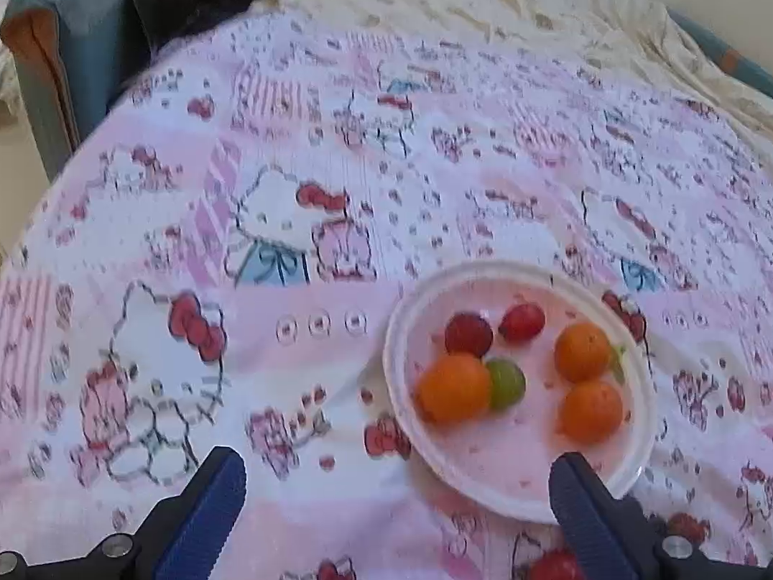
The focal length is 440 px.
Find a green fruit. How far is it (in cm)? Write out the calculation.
Position in the image: (506, 376)
Endpoints: (503, 359), (509, 406)
Apparent size = sqrt((509 - 503)^2 + (406 - 359)^2) = 47 px
True size ≈ 3.0 cm
Depth = focal length * true size / apparent size = 440 * 3.0 / 47 = 28.1 cm
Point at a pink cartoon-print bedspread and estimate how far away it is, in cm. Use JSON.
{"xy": [203, 286], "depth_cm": 27.2}
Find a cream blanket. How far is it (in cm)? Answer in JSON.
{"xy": [578, 3], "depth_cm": 99.3}
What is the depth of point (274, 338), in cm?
27.5
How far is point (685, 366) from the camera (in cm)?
31.7
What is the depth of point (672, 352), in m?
0.321
